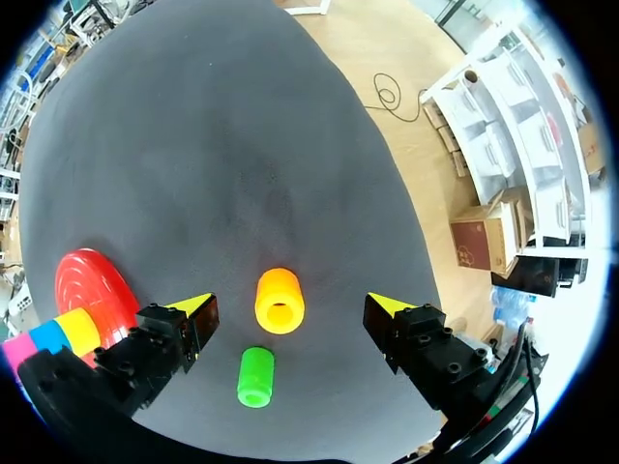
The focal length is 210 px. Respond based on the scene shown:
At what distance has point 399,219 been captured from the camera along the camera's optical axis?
6.37 inches

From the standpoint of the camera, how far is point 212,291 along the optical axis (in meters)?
0.150

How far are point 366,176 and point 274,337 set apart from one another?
0.156 m

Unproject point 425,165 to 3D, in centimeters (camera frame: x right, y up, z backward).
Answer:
(70.9, 33.9, -95.4)

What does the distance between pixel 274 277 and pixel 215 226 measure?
0.061m

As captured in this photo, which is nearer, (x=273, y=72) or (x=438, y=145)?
(x=273, y=72)

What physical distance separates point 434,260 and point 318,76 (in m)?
1.172

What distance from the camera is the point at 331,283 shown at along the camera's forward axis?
157mm

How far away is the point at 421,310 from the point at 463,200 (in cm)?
136.7

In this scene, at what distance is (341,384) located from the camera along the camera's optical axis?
158 millimetres

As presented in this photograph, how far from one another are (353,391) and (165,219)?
0.249 metres

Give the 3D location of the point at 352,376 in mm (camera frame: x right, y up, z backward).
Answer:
(54, -150, -158)

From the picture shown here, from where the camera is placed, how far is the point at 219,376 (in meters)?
0.149

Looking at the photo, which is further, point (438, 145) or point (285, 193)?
point (438, 145)

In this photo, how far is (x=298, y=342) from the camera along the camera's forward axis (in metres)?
0.155

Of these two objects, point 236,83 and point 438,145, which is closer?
point 236,83

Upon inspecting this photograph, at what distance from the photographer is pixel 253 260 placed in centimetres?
15.3

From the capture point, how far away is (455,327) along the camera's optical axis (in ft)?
3.394

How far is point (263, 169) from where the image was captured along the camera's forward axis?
154 mm

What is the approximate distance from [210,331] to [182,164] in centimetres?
13.3

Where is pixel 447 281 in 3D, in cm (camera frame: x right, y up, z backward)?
(93.2, -34.9, -100.0)
